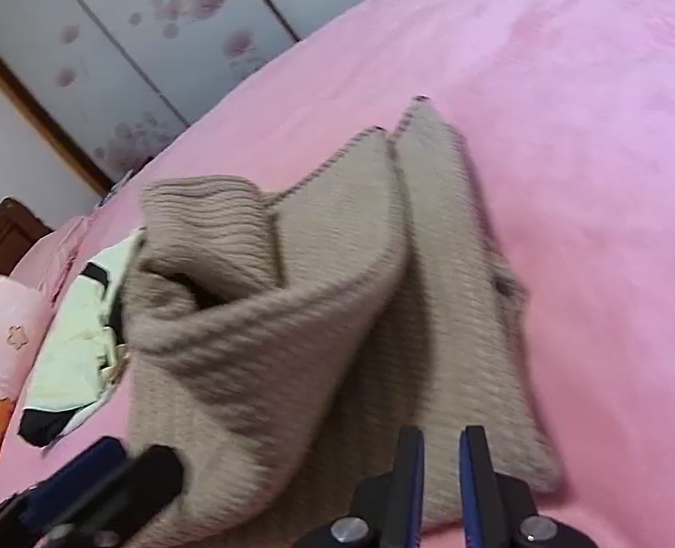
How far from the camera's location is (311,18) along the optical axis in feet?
6.247

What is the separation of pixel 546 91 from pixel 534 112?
3.0 centimetres

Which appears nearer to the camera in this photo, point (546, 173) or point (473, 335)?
point (473, 335)

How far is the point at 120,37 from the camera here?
1.919 meters

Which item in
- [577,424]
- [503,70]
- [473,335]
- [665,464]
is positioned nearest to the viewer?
[665,464]

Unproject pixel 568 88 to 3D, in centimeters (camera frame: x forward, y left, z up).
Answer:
(30.1, -16.6, 14.6)

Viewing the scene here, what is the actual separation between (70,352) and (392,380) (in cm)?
56.6

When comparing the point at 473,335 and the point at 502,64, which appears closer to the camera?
the point at 473,335

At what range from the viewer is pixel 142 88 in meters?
2.118

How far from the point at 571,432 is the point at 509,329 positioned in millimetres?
56

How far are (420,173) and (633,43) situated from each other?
222 mm

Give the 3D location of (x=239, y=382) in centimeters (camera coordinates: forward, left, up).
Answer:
(14.7, 3.3, -3.4)

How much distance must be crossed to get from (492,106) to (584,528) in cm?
32.0

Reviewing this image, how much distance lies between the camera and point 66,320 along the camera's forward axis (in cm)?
68.0

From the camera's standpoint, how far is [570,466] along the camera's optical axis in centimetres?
14.7

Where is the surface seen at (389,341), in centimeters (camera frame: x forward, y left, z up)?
(22.3, -2.5, -3.3)

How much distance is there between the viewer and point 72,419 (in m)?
0.526

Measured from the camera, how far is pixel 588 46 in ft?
1.070

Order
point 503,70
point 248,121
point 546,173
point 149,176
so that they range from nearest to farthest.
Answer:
point 546,173 < point 503,70 < point 248,121 < point 149,176

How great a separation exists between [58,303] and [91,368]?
3.231 ft

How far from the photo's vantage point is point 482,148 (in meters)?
0.313

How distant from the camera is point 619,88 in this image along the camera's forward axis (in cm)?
26.5

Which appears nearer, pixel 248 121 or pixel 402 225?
pixel 402 225
